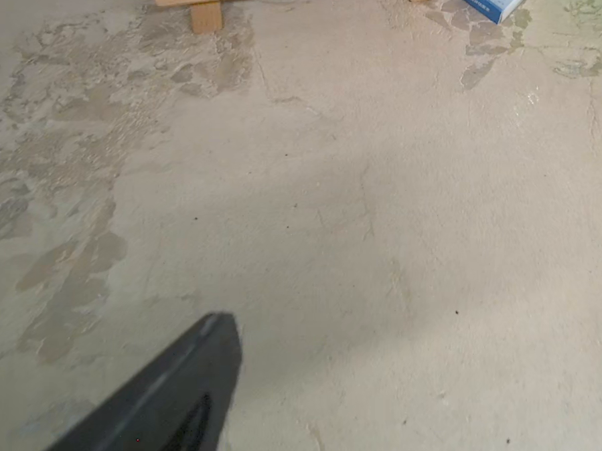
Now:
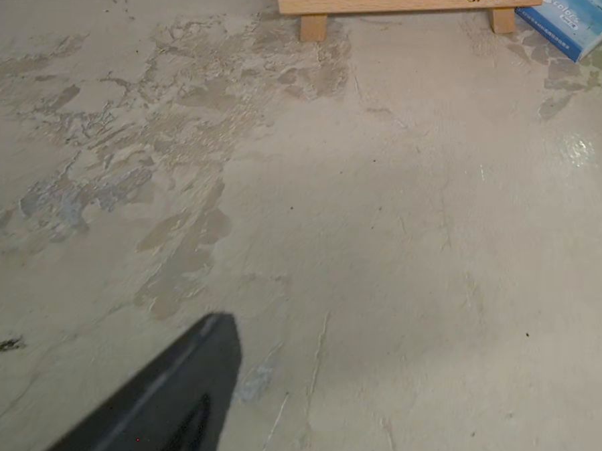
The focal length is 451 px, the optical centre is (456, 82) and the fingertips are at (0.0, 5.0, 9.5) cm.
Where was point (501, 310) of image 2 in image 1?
[429, 292]
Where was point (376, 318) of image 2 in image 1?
[297, 322]
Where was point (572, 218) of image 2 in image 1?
[498, 187]
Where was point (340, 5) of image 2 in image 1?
out of view
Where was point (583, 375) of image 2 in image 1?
[514, 343]
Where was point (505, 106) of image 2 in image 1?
[426, 78]
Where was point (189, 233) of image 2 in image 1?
[77, 262]
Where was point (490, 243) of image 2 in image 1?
[415, 225]
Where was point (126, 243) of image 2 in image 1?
[2, 285]
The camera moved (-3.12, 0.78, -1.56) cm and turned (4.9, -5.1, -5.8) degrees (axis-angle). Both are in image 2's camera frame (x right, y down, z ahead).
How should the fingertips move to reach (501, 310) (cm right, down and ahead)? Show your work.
Match in image 1: (429, 292)
Lens distortion: small
With the camera's turn undone = (429, 292) rotated by (-4.9, 5.1, 5.8) degrees = (445, 338)
Shift in x = 445 − 501 = -56 px
Pixels from centre = 445 − 456 = -11 px
Depth = (focal length × move right − pixels from centre × move ahead) ÷ shift = (451 × (-3.12) − (-11) × (-1.56)) ÷ (-56) = (-1407.12 − 17.16) ÷ (-56) = -1424.28 ÷ (-56) = 25.4 cm
Right of the camera ≈ 2.6 cm
Down from the camera ≈ 12.1 cm
Offset = (right, down, depth) − fingertips = (2.6, 12.1, 25.4) − (0.0, 5.0, 9.5) = (2.6, 7.1, 15.9) cm
Would closing now pinch that exact spot? no
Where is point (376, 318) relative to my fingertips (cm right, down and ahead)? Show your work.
Match in image 1: (297, 322)
Lens distortion: small
With the camera's turn undone = (297, 322) rotated by (-4.9, 5.1, 5.8) degrees = (309, 350)
Shift in x = 309 − 376 = -67 px
Pixels from centre = 309 − 456 = -147 px
Depth = (focal length × move right − pixels from centre × move ahead) ÷ shift = (451 × (-3.12) − (-147) × (-1.56)) ÷ (-67) = (-1407.12 − 229.32) ÷ (-67) = -1636.44 ÷ (-67) = 24.4 cm
Right of the camera ≈ -4.3 cm
Down from the camera ≈ 12.1 cm
Offset = (right, down, depth) − fingertips = (-4.3, 12.1, 24.4) − (0.0, 5.0, 9.5) = (-4.3, 7.1, 14.9) cm
Would closing now pinch that exact spot? no
